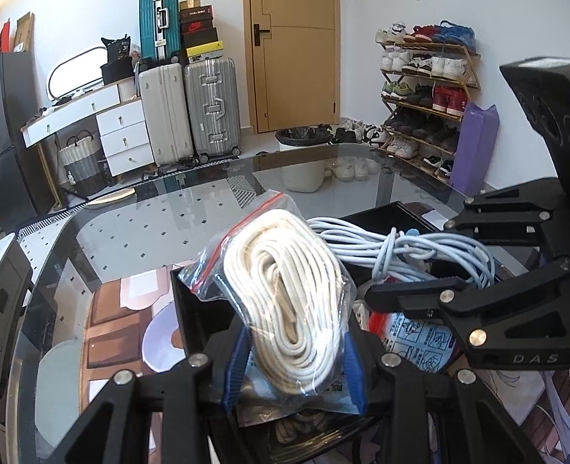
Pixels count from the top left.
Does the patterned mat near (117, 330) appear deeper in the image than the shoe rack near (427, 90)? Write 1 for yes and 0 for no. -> 0
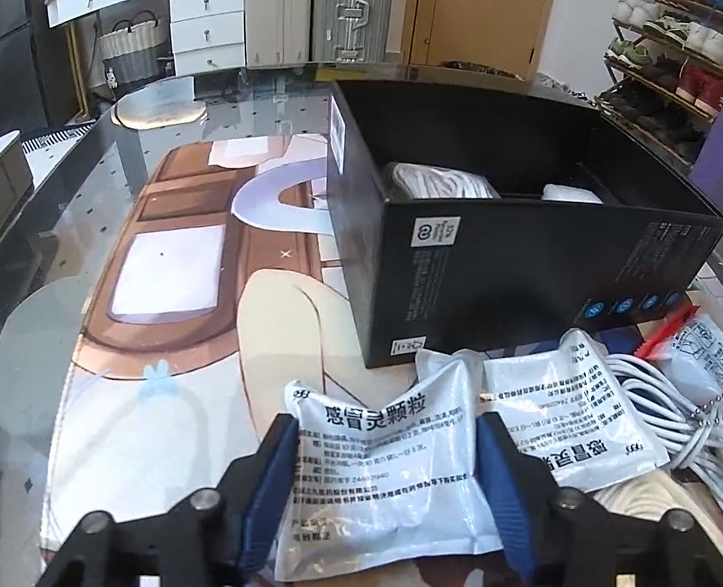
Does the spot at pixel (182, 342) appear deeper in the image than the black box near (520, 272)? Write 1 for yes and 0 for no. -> 1
